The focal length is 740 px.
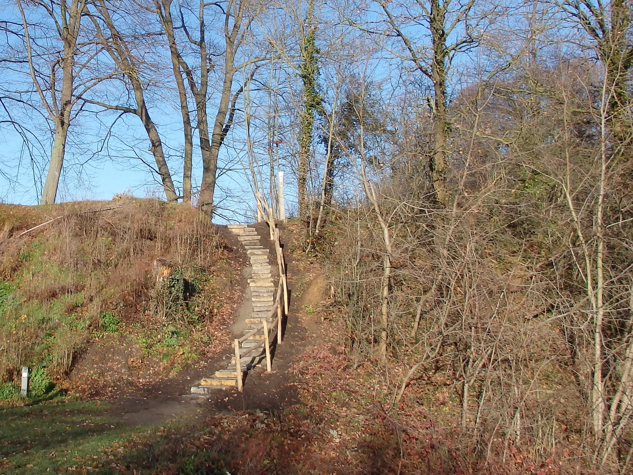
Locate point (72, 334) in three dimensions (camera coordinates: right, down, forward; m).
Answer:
(-5.90, 2.36, 17.56)

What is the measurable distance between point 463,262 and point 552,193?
2.48 metres

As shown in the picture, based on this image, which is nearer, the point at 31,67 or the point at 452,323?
the point at 452,323

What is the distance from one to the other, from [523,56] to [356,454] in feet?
34.4

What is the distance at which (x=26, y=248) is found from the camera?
21104mm

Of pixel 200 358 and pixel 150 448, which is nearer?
pixel 150 448

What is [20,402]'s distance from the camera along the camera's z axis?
14608 mm

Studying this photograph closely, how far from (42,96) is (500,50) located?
48.8 feet

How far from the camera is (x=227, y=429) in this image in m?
12.5

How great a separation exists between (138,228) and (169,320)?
4734 mm

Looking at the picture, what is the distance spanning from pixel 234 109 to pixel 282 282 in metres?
9.77

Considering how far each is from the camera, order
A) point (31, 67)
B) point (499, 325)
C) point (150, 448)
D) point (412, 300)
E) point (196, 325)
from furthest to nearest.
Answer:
point (31, 67) → point (196, 325) → point (412, 300) → point (499, 325) → point (150, 448)

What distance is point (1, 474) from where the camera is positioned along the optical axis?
9430mm

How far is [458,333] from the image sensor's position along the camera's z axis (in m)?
14.3

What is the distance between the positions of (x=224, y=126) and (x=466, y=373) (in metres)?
16.3

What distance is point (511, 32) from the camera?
19126mm

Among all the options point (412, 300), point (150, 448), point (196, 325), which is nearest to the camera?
point (150, 448)

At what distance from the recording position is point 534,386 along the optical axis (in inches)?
504

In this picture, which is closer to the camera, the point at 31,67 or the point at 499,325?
the point at 499,325

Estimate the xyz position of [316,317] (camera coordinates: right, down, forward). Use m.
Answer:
(-0.06, 2.05, 19.95)

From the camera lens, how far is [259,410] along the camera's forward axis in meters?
14.0

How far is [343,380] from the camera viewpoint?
16.0m

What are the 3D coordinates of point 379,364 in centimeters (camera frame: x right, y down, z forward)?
(125, 265, 1645)
